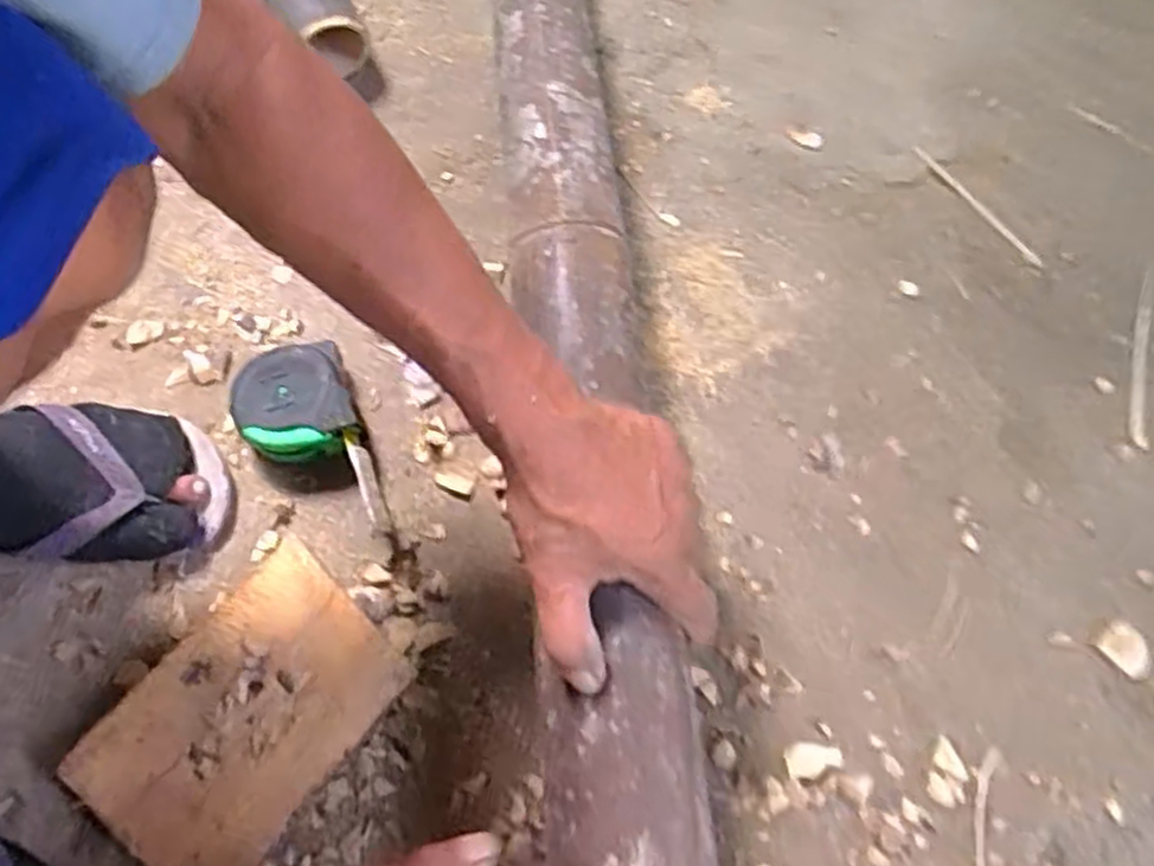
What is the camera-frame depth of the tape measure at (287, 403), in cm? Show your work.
Edges: (229, 406), (359, 406)
Physical span across the view ≈ 8.9 cm
Apparent span = 359 - 229 = 130 px
Focal length ≈ 830 px
Distance from the camera = focal length × physical span / apparent span = 830 × 8.9 / 130 = 56.8 cm
